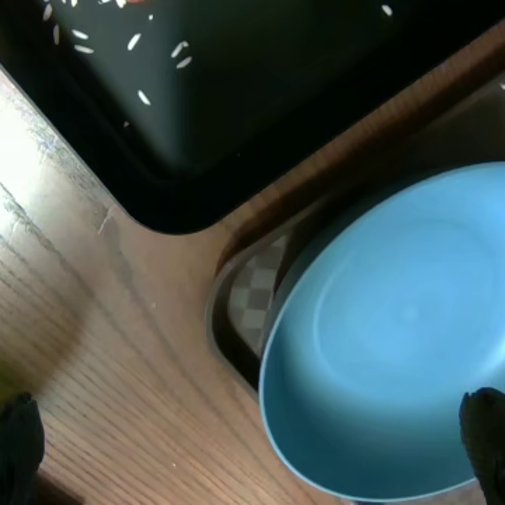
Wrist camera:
If the black tray near (176, 188) must leave the photo by the nearest side, which way does it travel, left or right?
[1] right
[2] left
Answer: [2] left
If only the right half of the picture were blacked out, would the light-blue bowl near (459, 296) be mostly blacked out too?
[1] yes
[2] no
Answer: [1] yes
